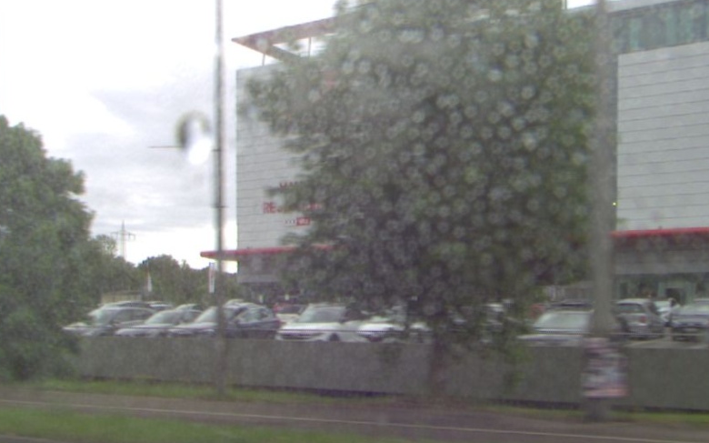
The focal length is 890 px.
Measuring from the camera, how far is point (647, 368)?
64.6ft

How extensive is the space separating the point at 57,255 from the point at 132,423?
11.2 metres

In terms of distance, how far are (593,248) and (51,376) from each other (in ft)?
50.4

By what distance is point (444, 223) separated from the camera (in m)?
14.7

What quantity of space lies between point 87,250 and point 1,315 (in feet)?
9.77

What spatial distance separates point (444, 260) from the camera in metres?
13.9

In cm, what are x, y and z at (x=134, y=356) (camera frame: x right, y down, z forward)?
(-700, 412, 2820)

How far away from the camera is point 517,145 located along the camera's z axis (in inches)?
601

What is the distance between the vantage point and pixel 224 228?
59.4 feet

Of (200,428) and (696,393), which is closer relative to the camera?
(200,428)

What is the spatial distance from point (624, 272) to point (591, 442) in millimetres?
64204

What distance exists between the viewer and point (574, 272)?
15.0 m

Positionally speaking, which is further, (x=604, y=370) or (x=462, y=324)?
(x=462, y=324)

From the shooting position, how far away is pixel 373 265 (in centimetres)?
1522

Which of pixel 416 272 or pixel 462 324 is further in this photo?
pixel 462 324

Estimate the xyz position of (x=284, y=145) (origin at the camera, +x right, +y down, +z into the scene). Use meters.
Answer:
(-1.23, -1.27, 16.13)

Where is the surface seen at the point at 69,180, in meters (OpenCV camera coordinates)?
(-7.54, -1.00, 23.90)

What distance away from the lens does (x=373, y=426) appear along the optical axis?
1296 cm

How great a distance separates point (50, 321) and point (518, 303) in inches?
539

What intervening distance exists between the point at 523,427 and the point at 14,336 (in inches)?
585

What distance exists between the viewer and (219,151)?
18.2 metres

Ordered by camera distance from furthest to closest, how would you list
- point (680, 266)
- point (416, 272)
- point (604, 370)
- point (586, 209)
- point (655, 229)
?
point (680, 266)
point (655, 229)
point (586, 209)
point (416, 272)
point (604, 370)

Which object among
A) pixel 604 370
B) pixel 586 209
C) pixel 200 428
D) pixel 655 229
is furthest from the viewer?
pixel 655 229
